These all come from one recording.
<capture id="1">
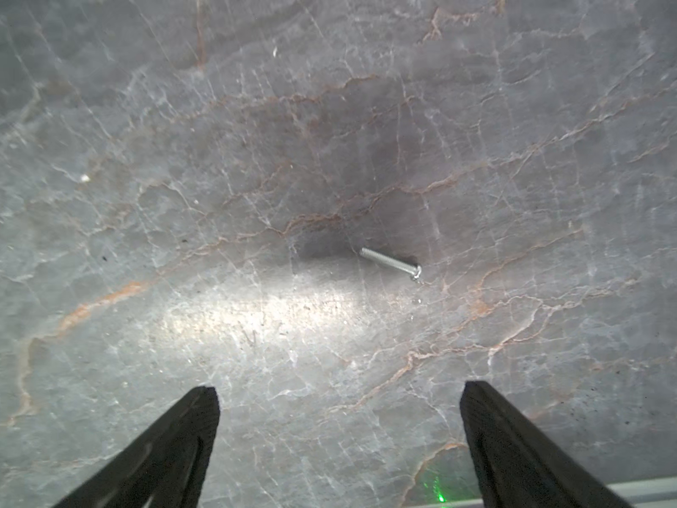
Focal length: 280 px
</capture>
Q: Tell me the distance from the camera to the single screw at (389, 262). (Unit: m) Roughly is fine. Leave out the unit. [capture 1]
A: 0.15
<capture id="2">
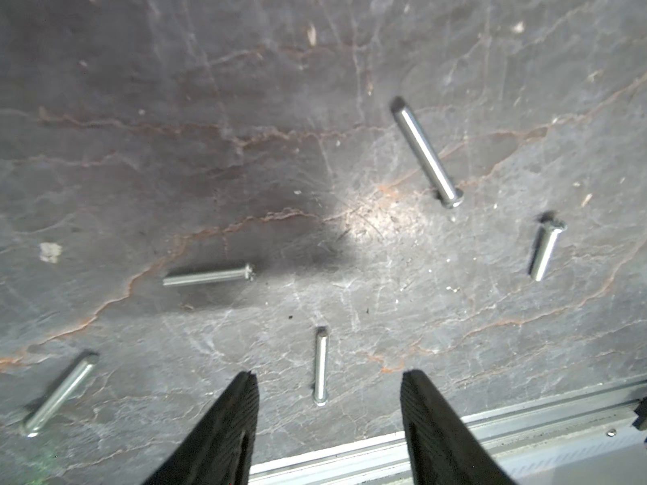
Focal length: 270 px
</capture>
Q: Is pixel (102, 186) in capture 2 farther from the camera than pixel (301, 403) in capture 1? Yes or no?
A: no
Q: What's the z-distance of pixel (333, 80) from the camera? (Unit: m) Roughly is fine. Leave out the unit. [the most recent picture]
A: 0.08
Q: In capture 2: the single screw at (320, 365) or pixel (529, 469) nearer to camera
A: single screw at (320, 365)
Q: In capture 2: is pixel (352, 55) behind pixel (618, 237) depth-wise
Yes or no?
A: no
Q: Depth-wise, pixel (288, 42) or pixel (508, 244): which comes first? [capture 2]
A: pixel (288, 42)
